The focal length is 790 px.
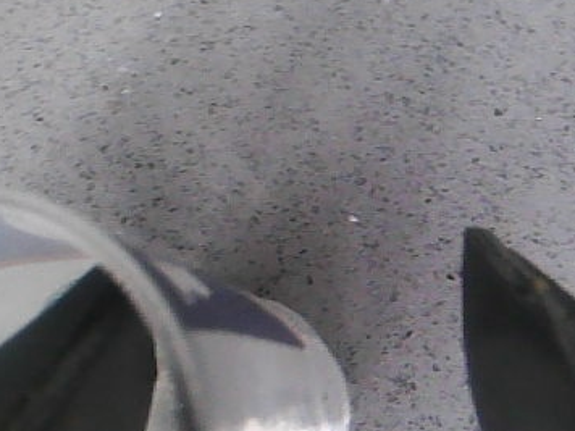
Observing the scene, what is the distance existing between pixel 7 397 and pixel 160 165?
0.246 meters

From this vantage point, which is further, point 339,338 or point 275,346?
point 339,338

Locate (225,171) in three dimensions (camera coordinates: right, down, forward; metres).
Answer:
(-0.025, -0.018, 0.319)

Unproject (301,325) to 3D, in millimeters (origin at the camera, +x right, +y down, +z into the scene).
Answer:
(5, 39, 293)

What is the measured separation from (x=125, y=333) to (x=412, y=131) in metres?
0.221

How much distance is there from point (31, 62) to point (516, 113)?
0.203 metres

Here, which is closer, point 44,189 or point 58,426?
point 58,426

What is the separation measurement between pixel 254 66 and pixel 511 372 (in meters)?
0.233

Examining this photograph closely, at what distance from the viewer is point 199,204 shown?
0.319 metres

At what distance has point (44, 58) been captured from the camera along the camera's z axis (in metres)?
0.336

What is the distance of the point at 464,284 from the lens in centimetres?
13.3

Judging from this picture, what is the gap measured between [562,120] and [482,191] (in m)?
0.042

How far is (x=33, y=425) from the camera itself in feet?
0.266

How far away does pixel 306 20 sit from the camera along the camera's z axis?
322 mm

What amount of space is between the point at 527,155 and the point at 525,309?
21.3 cm

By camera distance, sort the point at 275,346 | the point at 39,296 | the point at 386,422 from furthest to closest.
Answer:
the point at 386,422 > the point at 275,346 > the point at 39,296

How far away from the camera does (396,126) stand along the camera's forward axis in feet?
1.021

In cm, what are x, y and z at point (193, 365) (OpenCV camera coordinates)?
(-1.7, 2.7, 15.0)

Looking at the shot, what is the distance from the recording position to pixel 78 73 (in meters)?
0.333

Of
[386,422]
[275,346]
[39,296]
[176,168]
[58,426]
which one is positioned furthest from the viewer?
[176,168]

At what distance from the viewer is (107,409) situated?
0.102 m

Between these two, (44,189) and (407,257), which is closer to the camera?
(407,257)

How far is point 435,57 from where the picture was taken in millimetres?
312
